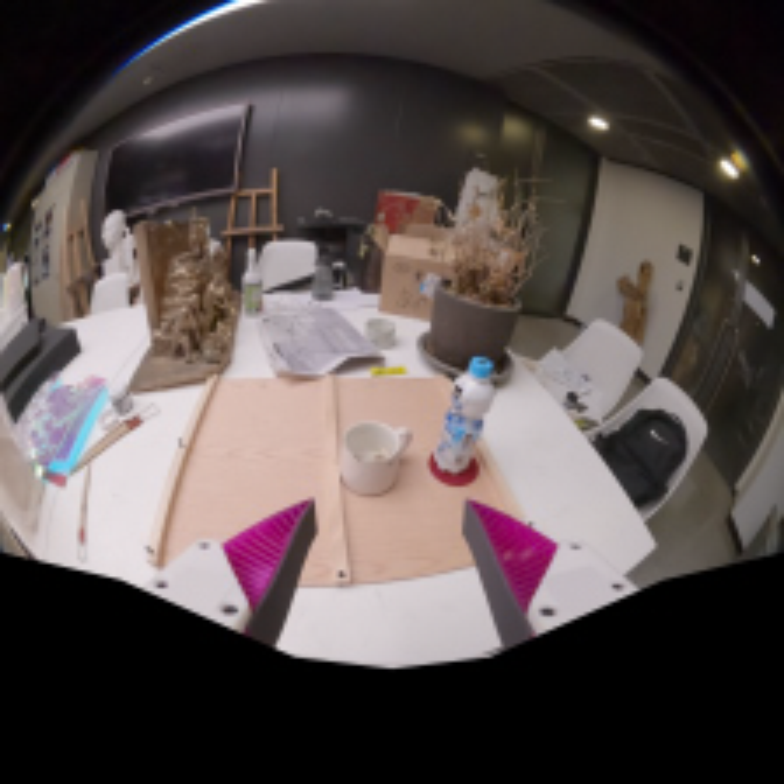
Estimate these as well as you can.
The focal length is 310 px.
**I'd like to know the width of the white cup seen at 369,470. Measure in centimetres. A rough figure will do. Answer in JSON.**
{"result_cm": 8}

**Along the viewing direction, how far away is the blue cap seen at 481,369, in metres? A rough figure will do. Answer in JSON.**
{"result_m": 0.39}

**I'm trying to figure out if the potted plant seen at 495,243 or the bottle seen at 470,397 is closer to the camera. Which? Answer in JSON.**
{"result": "bottle"}

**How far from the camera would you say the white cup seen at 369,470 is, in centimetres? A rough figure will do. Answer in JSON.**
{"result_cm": 41}

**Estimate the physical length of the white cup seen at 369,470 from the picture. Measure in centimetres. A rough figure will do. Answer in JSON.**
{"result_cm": 11}

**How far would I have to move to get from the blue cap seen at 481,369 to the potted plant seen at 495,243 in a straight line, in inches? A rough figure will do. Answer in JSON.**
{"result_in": 18}

